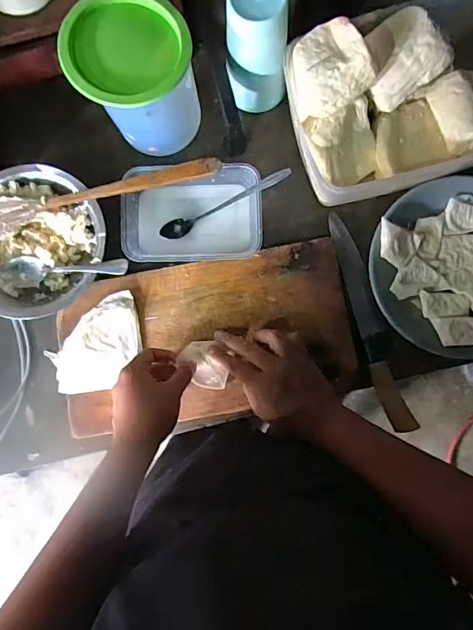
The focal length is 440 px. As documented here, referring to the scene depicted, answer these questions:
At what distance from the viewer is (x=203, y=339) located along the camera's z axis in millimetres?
547

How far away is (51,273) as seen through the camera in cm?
54.8

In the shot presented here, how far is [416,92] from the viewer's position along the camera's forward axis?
517mm

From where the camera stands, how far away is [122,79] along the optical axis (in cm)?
43.3

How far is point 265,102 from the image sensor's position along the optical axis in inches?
22.02

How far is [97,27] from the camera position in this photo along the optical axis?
17.01 inches

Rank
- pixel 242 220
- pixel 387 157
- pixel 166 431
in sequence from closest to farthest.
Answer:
pixel 166 431
pixel 387 157
pixel 242 220

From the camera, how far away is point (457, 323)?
0.524m

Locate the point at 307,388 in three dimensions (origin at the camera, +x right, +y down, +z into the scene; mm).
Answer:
(79, 81, 480)

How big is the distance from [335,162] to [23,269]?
15.79 inches

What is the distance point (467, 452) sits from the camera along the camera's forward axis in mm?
1310

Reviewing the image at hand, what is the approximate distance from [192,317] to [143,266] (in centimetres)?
8.7

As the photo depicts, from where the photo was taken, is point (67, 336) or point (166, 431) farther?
point (67, 336)

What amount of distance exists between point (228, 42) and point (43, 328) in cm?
40.5

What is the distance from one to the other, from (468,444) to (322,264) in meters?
1.071

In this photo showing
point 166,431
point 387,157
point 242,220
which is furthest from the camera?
point 242,220

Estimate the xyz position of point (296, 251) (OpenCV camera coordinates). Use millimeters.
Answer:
(74, -80, 541)

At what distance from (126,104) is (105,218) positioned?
0.454 ft

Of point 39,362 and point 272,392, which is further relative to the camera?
point 39,362

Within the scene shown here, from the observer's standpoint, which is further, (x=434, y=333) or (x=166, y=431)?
(x=434, y=333)

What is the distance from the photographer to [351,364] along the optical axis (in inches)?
20.92

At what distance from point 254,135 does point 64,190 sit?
0.840 ft

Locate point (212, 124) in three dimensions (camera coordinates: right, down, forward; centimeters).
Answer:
(-3.2, -25.3, 57.9)
